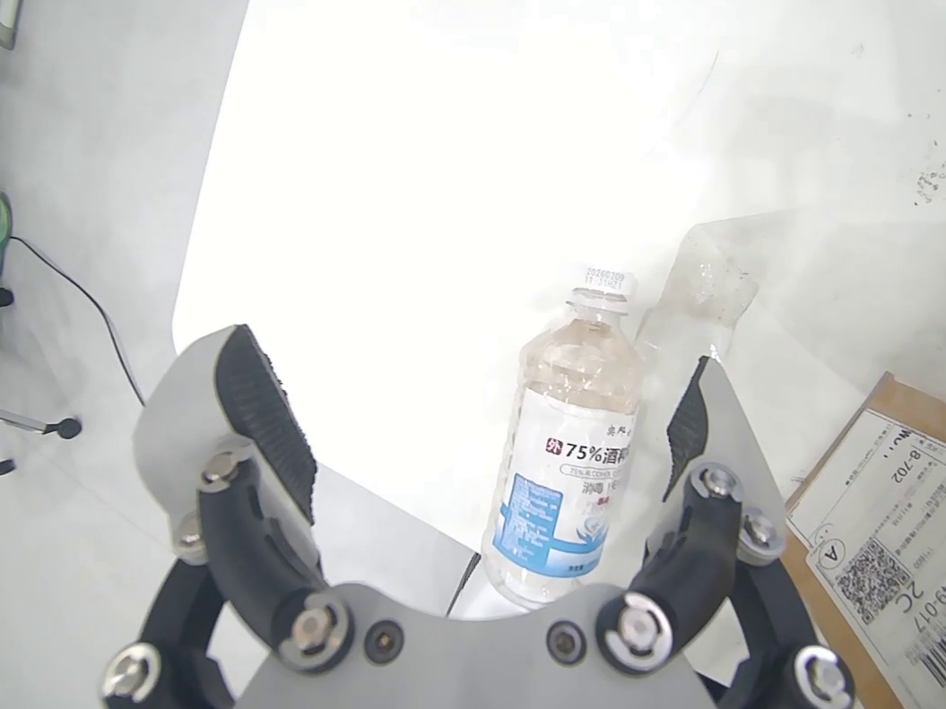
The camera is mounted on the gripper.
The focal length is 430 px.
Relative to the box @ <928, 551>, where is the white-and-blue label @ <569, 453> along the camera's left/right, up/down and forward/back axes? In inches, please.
5.0in left, 1.1in up, 2.2in forward

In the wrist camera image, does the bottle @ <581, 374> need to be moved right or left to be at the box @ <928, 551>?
right

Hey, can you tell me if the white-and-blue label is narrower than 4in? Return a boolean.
true

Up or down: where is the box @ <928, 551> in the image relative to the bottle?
down

